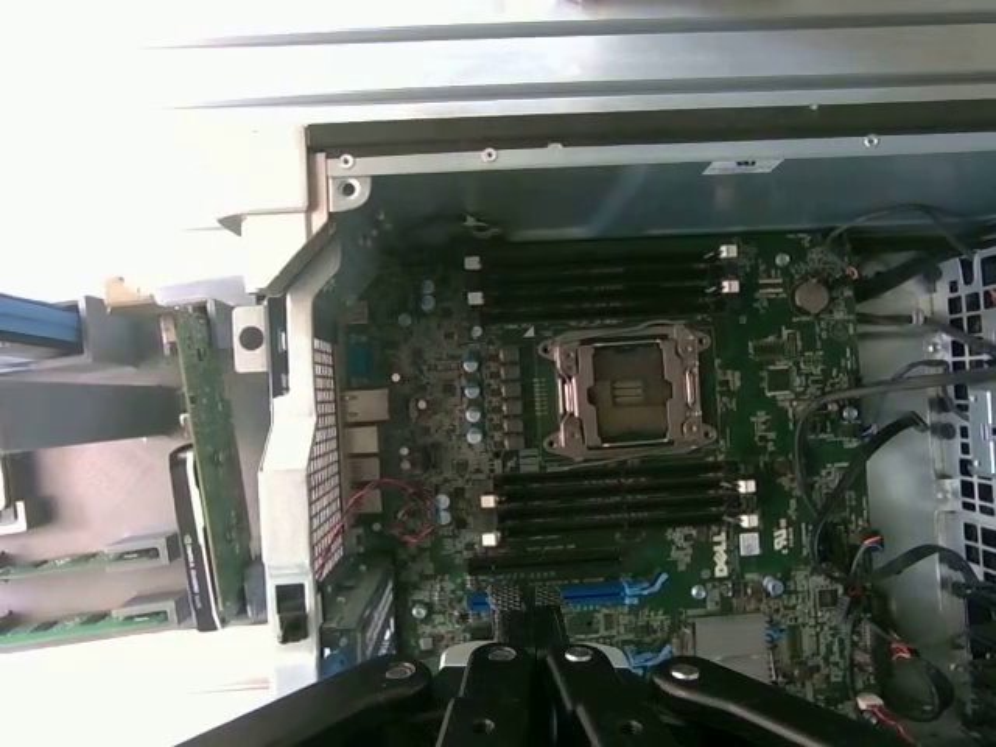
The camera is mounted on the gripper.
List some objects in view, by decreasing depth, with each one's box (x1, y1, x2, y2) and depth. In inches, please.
black RAM slot: [481, 293, 721, 324]; 14.2 in
black cable bundle: [876, 644, 954, 722]; 14.2 in
black RAM slot: [484, 280, 714, 305]; 14.2 in
black RAM slot: [481, 238, 714, 272]; 14.2 in
thin red wire: [890, 641, 912, 661]; 14.2 in
silver CPU socket: [538, 324, 717, 461]; 14.1 in
black RAM slot: [500, 501, 727, 540]; 14.1 in
black RAM slot: [496, 490, 739, 528]; 14.1 in
green computer motherboard: [338, 233, 857, 708]; 14.1 in
black RAM slot: [467, 549, 621, 577]; 13.9 in
black cable bundle: [856, 313, 996, 356]; 13.8 in
black cable bundle: [811, 411, 926, 580]; 13.7 in

